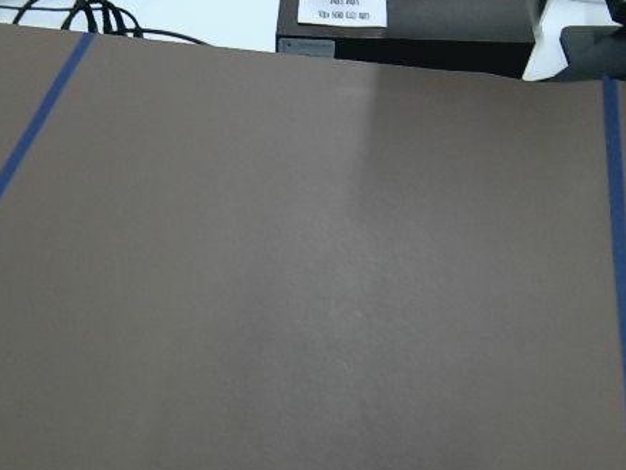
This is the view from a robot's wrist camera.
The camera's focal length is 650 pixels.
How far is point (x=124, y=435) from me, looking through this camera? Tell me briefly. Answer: Depth: 331 mm.
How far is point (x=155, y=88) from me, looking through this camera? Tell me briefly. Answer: 502 mm from the camera.
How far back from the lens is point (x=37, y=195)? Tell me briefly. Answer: Approximately 430 mm.
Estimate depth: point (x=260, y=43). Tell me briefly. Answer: About 707 mm from the camera.
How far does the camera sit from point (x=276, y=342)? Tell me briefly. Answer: Close to 371 mm.
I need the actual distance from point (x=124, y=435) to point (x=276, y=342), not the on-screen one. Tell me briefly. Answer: 97 mm
